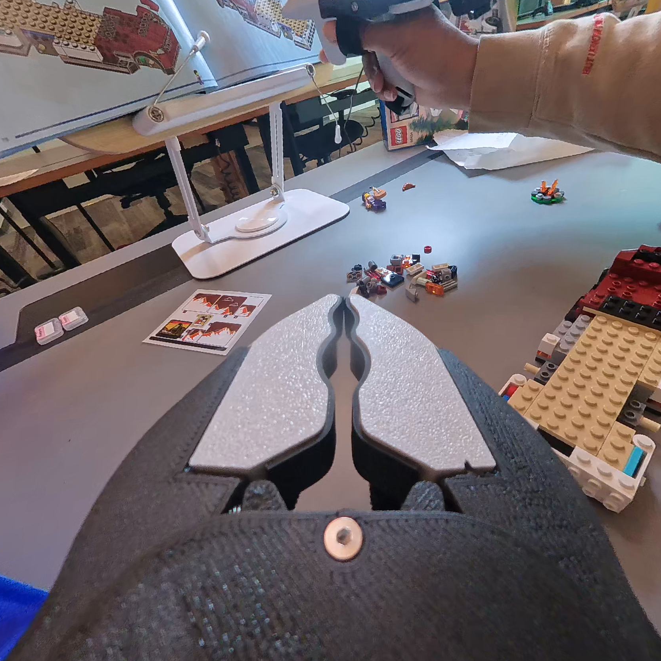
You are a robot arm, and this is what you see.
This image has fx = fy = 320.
Q1. Say the depth of the sticker sheet at (207, 320). Report lengths in centimetres. No need to be exact.
A1. Roughly 32 centimeters.

Q2. Is it the case that the grey table at (541, 269) is closer to the camera than the cardboard box at (409, 124)? (Y/N)
A2. Y.

Q3. Does the booklet at (67, 75) lie farther from the camera than point (81, 288)? (Y/N)
A3. N.

